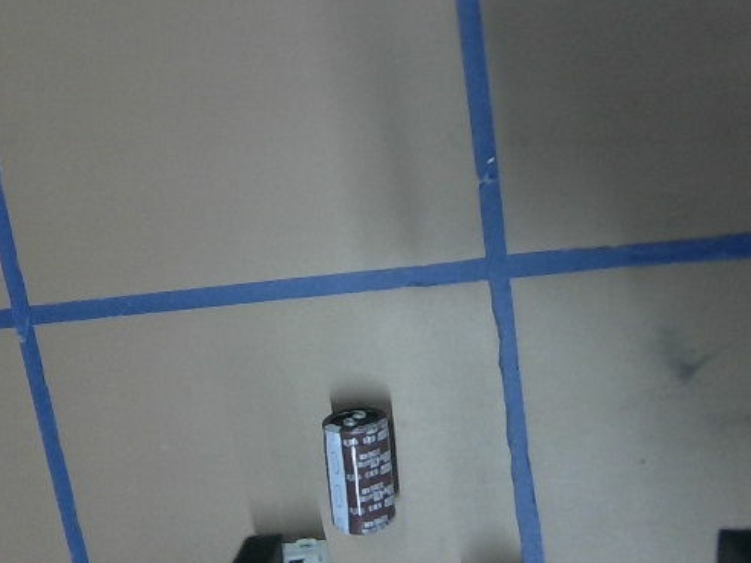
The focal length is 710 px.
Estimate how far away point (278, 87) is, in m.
0.320
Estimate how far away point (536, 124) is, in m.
0.311
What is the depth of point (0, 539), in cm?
38.0
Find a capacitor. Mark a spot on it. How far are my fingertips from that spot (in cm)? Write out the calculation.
Where the fingertips would meet: at (493, 547), depth: about 16.0 cm
Capacitor: at (360, 469), depth: about 31.5 cm
Ahead = object depth - fingertip depth = 31.5 - 16.0 = 15.5 cm
Right of the fingertips: about -4.8 cm
Down from the fingertips: about 2.1 cm
Straight-line distance = sqrt(ahead^2 + right^2 + down^2) = sqrt(15.5^2 + (-4.8)^2 + 2.1^2) = 16.4 cm
